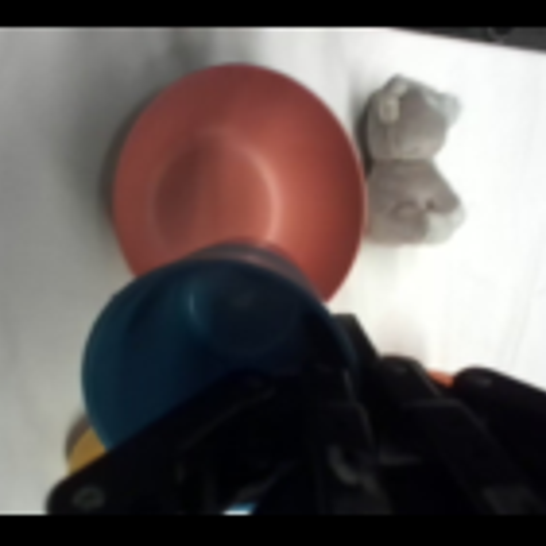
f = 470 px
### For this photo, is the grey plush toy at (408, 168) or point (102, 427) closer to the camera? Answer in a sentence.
It looks like point (102, 427) is nearer.

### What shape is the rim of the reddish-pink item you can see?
Its rim is round, like a circle.

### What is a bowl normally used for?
A bowl is normally used for holding or serving food.

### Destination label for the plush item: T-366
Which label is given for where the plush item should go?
The plush item should go to T-366.

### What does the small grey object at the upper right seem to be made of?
It seems to be made of soft, plush fabric.

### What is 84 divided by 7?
It's 12.

